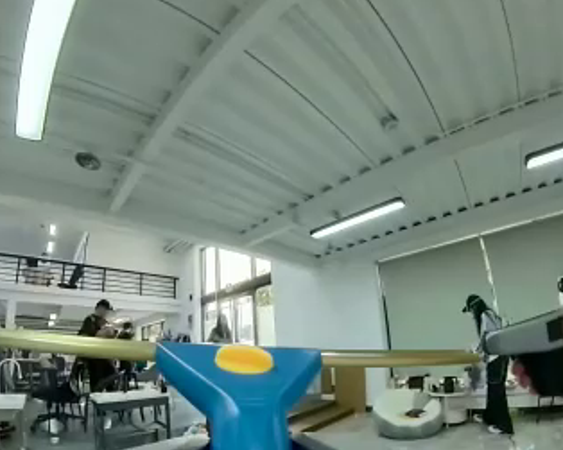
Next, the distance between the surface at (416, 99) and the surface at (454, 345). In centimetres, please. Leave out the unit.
370.3
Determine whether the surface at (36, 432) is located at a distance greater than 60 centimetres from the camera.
Yes
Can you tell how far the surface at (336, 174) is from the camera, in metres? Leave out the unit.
3.052
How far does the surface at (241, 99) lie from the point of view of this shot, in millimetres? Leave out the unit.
2046
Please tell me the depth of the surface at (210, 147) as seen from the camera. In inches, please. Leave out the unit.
96.8
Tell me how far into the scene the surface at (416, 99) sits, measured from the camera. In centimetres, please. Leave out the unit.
214.3
